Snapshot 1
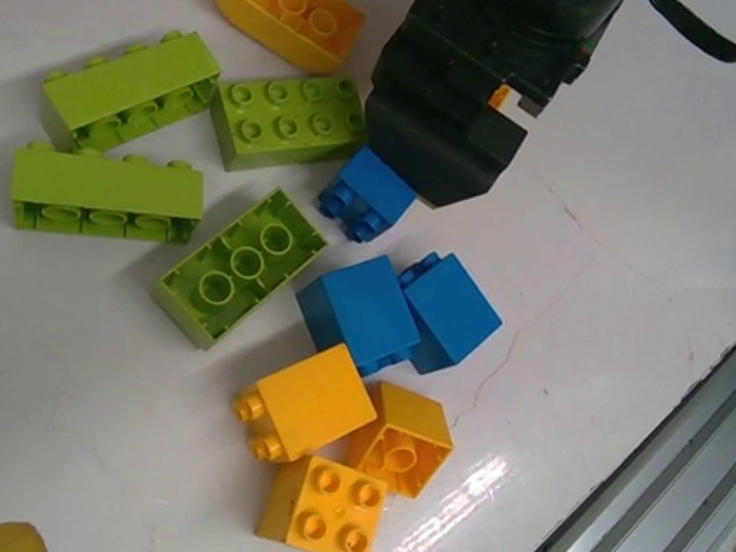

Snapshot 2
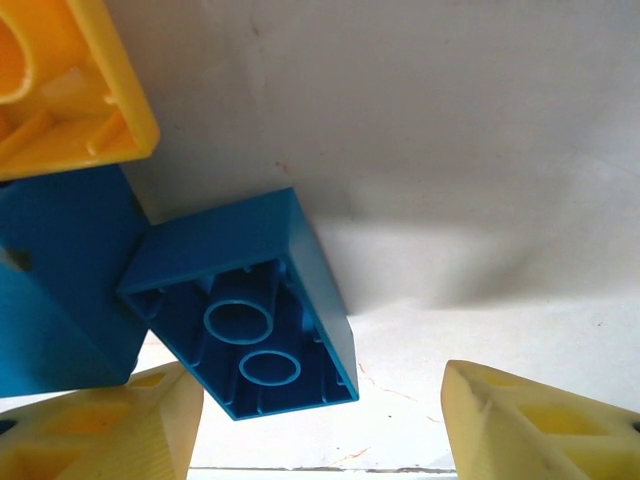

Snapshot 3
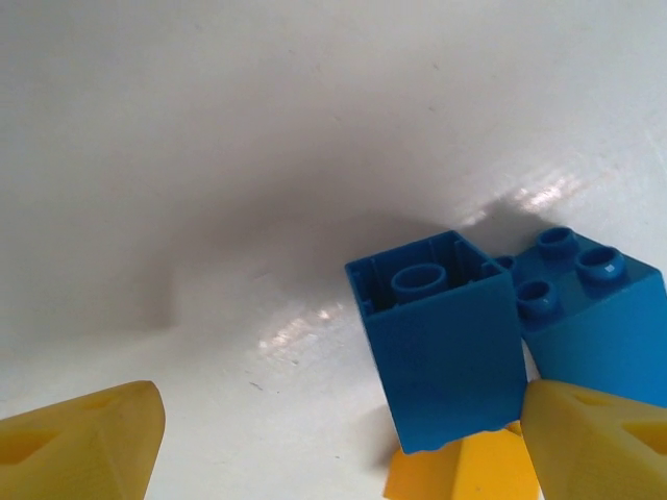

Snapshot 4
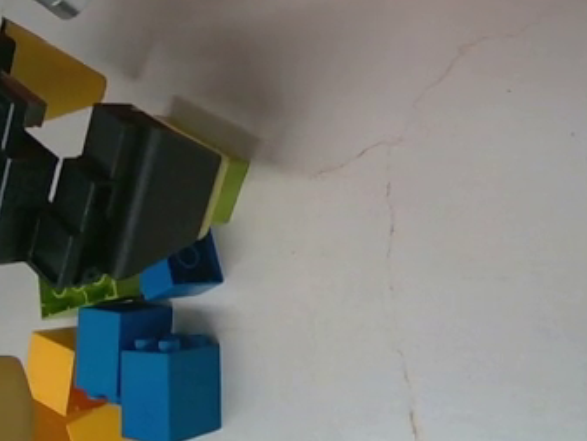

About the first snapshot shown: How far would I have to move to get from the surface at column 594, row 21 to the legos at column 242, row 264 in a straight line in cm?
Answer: 15.8 cm
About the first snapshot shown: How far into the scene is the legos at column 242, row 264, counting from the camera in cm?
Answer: 27.1 cm
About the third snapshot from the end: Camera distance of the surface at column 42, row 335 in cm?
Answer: 6.0 cm
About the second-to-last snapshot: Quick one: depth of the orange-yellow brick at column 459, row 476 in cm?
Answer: 10.9 cm
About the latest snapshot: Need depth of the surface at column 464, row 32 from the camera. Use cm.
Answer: 25.4 cm
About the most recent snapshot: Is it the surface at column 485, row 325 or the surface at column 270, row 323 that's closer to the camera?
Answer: the surface at column 485, row 325
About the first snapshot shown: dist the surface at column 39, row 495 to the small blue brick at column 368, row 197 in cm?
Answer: 16.5 cm
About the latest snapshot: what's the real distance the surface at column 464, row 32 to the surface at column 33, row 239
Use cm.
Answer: 17.5 cm
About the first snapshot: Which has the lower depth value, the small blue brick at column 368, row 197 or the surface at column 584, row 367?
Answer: the small blue brick at column 368, row 197
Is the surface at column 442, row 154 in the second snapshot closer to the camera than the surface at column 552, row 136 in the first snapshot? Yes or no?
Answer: yes
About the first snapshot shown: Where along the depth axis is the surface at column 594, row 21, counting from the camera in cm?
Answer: 24.4 cm
